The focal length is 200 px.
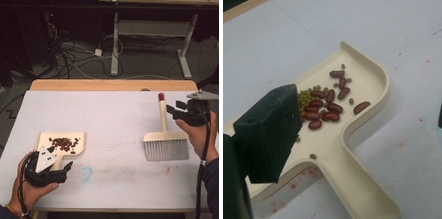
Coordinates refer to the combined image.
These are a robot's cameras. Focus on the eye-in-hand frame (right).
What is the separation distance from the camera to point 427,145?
0.149 metres

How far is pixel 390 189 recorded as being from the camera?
140 millimetres

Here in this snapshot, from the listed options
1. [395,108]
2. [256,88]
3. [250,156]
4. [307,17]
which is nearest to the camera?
[250,156]

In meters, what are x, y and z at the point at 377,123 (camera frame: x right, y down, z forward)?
(0.040, 0.013, 0.173)

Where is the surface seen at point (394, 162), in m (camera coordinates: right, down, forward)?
(0.048, 0.042, 0.150)

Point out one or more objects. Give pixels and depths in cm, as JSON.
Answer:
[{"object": "cream plastic dustpan", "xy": [358, 97], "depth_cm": 19.5}]

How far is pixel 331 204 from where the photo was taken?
0.147 m

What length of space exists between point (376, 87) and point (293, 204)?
127 millimetres

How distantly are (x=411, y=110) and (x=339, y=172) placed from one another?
83 millimetres

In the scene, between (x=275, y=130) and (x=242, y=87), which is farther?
(x=242, y=87)

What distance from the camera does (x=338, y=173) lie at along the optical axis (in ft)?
0.521

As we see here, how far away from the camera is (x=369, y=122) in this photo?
0.176m

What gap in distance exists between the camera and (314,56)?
0.251 metres

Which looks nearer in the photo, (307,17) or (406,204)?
(406,204)

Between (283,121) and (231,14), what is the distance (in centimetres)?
42.4

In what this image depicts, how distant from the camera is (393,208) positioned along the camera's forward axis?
133mm

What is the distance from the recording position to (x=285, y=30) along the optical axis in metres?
0.302
